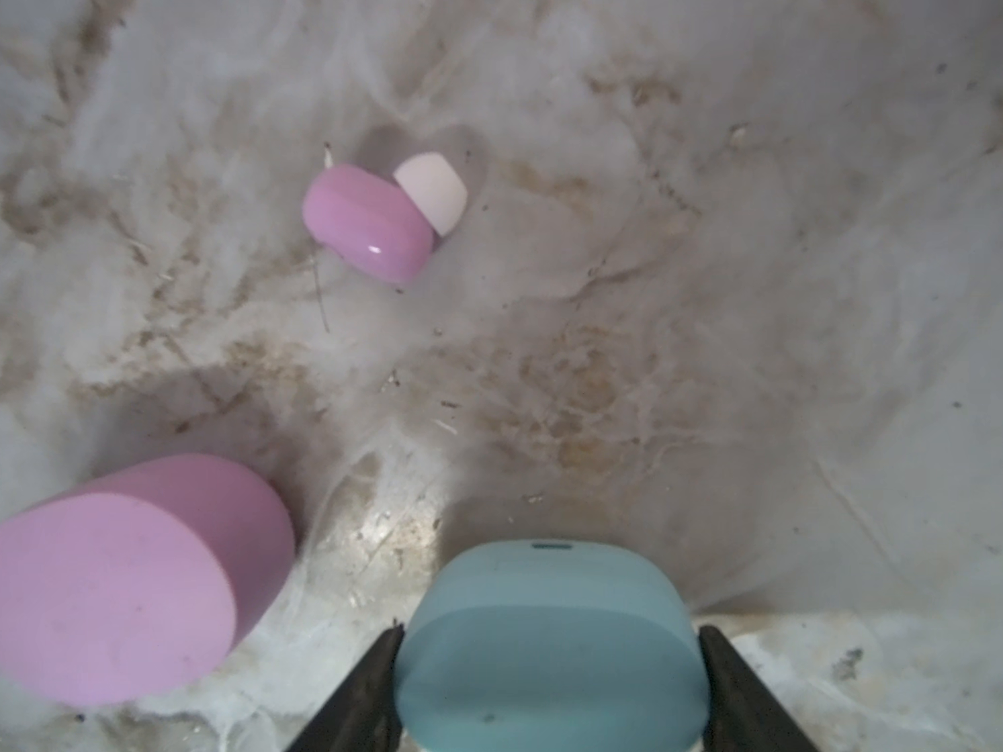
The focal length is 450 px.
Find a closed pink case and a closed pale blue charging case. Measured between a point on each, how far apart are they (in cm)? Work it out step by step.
Closed pink case: pixel (111, 582), depth ~ 8.1 cm
Closed pale blue charging case: pixel (551, 666), depth ~ 7.5 cm
Difference across the image ~ 8.0 cm
Depth difference = 8.1 - 7.5 = 0.6 cm
Straight-line distance = sqrt(difference across the image**2 + depth difference**2) = sqrt(8.0**2 + 0.6**2) = 8.0 cm
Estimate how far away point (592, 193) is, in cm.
8.3
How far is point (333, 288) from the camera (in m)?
0.091
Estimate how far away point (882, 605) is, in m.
0.101
